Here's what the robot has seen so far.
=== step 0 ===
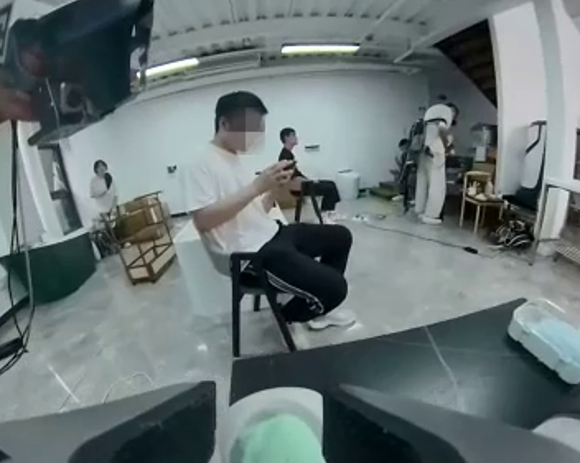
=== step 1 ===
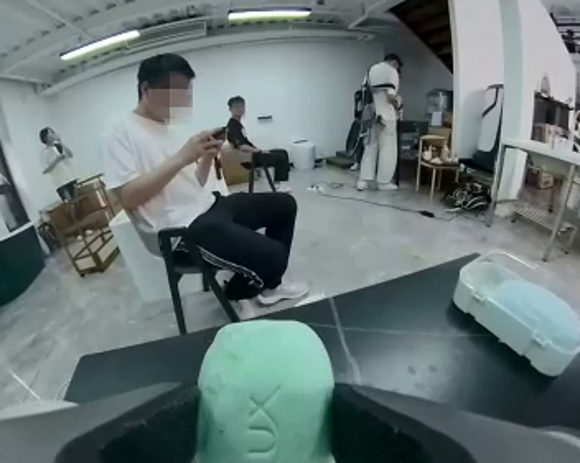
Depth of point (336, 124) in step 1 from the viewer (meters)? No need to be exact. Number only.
5.2
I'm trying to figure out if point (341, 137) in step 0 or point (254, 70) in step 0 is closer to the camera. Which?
point (254, 70) in step 0
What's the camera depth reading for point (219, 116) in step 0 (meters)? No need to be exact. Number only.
1.1
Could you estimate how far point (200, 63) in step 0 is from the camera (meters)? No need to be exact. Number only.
3.9
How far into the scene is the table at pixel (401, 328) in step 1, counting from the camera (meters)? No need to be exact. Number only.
0.2
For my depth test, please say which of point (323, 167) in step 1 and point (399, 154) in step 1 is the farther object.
point (323, 167) in step 1
